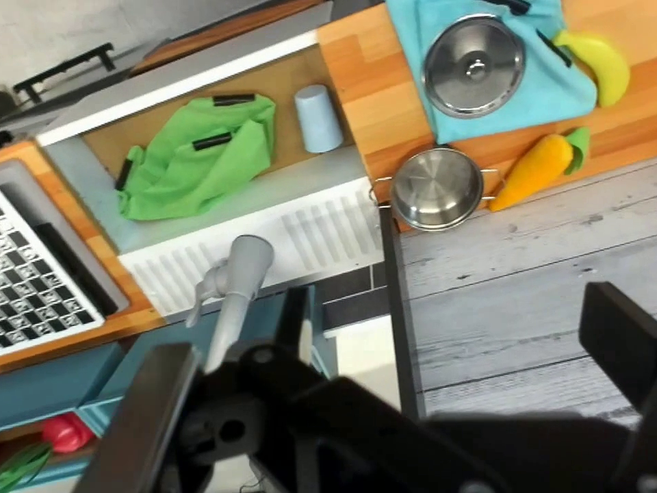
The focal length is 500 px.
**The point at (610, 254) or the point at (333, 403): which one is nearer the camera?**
The point at (333, 403)

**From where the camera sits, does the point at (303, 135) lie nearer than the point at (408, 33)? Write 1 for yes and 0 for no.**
0

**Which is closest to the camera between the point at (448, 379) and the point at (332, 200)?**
The point at (448, 379)

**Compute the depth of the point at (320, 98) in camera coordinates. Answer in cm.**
58.6 cm

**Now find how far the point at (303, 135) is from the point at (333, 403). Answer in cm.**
56.7 cm

